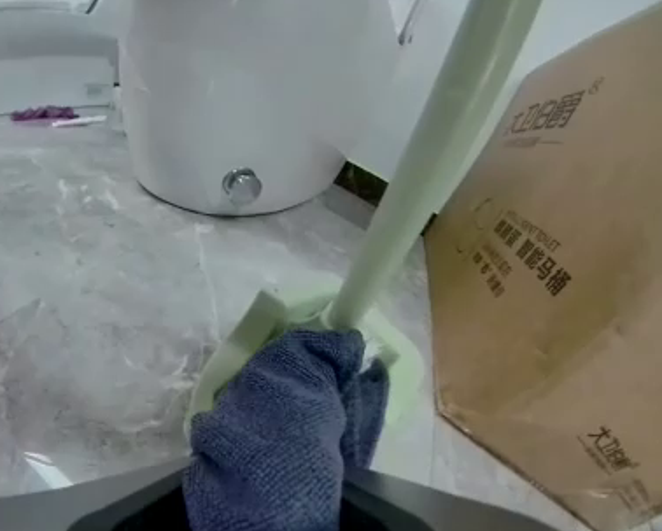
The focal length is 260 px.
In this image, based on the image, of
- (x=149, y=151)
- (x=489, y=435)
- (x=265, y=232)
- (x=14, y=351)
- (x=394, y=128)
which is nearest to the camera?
(x=14, y=351)

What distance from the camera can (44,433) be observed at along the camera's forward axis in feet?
0.257

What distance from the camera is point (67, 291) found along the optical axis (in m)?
0.165

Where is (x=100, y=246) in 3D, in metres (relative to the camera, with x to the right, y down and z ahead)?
(-0.252, -0.036, 0.229)

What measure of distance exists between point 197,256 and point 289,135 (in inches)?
9.01

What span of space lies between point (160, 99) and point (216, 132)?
82mm

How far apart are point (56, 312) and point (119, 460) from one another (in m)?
0.143

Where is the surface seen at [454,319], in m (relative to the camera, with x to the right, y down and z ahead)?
(0.188, 0.074, 0.395)

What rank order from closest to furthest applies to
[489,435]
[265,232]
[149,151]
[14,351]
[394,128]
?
[14,351], [489,435], [149,151], [265,232], [394,128]

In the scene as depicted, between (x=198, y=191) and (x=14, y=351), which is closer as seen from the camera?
(x=14, y=351)

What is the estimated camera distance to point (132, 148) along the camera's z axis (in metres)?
0.329

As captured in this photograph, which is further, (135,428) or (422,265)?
(422,265)

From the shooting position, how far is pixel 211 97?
281 mm

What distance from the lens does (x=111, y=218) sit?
0.276 m

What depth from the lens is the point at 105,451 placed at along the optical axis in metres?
0.096

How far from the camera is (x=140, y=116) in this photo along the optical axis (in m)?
0.286

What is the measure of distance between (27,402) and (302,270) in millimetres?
348

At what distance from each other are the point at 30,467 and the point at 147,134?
0.395 meters

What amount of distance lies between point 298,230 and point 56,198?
0.402m

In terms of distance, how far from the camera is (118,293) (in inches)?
7.69

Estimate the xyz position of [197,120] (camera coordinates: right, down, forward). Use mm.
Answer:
(-154, -190, 294)

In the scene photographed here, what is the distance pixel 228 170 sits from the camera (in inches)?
13.87

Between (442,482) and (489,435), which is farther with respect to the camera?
(489,435)
